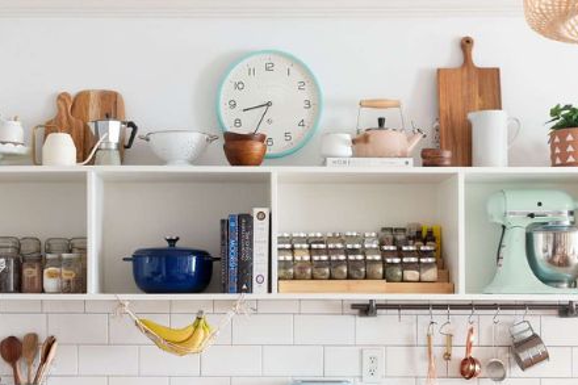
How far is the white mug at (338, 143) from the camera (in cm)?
303.3
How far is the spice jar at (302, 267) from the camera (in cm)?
304.3
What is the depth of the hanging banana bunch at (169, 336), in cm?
299.4
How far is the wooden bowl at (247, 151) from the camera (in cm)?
301.0
